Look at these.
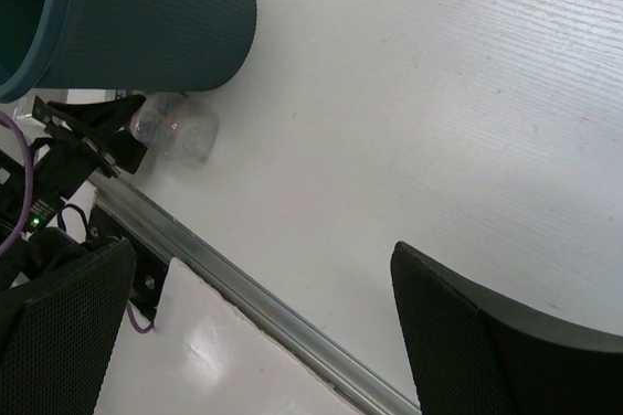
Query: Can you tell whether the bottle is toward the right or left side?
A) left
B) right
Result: A
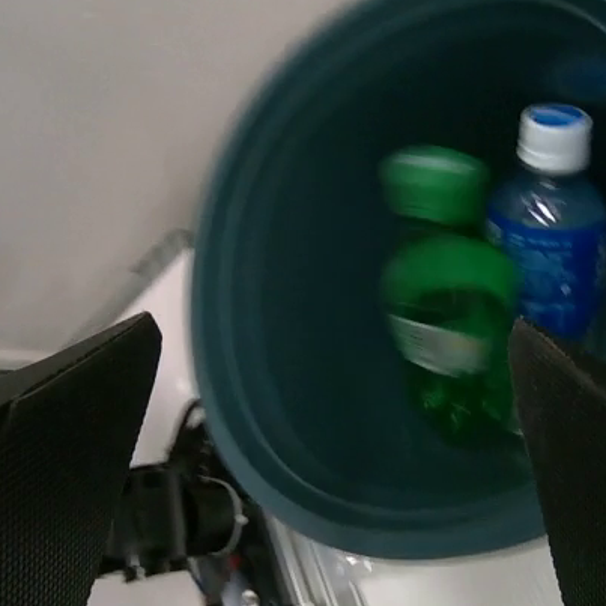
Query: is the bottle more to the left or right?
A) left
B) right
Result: B
